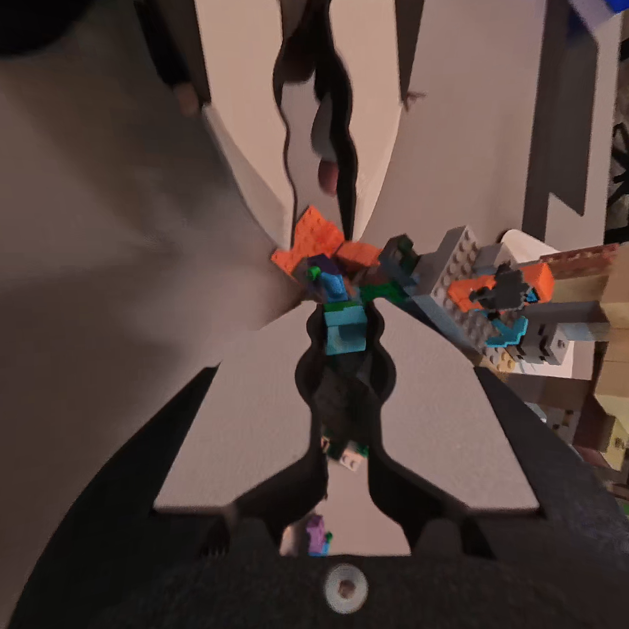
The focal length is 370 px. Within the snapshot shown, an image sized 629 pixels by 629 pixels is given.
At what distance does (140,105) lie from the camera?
0.676 ft

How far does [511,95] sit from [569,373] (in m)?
0.32

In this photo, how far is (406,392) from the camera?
0.08 metres

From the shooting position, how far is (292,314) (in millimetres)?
117

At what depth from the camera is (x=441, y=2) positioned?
329 mm

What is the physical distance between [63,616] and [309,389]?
61 millimetres

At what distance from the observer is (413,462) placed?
2.66 inches

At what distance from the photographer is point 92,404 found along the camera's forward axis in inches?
7.40

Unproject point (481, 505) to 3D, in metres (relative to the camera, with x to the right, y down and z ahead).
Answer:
(0.029, 0.033, 0.060)

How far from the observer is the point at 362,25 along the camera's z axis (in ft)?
0.44

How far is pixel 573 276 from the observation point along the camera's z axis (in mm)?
157

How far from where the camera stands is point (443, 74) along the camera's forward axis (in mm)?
326

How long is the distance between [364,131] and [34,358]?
0.17 m

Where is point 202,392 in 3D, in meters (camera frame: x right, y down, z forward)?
(-0.025, 0.019, 0.089)

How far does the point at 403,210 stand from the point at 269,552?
0.28 metres

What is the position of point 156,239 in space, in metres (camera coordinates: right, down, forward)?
(-0.081, -0.039, 0.206)
